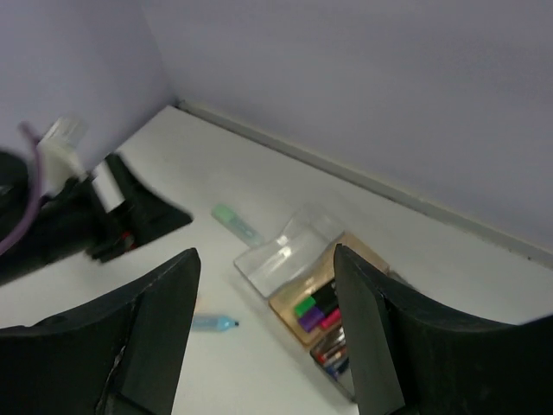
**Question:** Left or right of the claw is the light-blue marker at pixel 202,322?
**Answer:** left

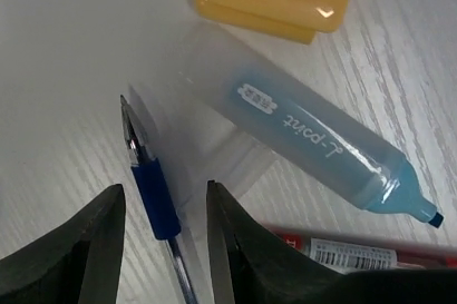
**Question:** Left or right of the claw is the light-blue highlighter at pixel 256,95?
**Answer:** right

